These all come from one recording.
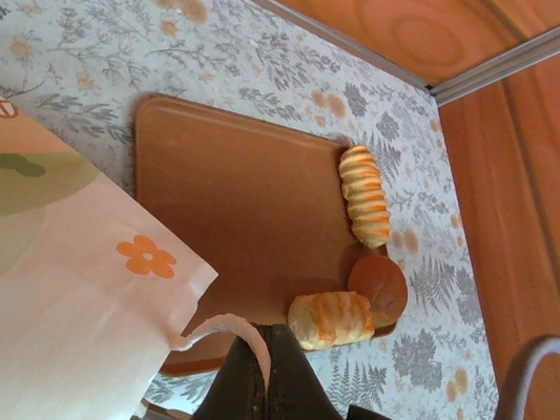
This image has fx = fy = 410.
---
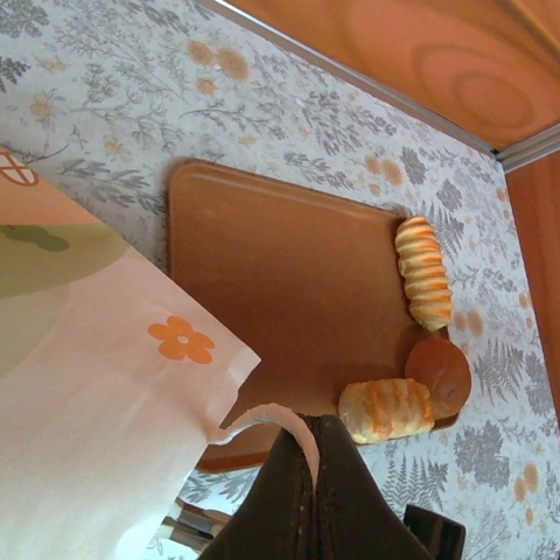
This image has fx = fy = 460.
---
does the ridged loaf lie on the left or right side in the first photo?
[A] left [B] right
B

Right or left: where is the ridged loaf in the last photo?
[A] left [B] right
B

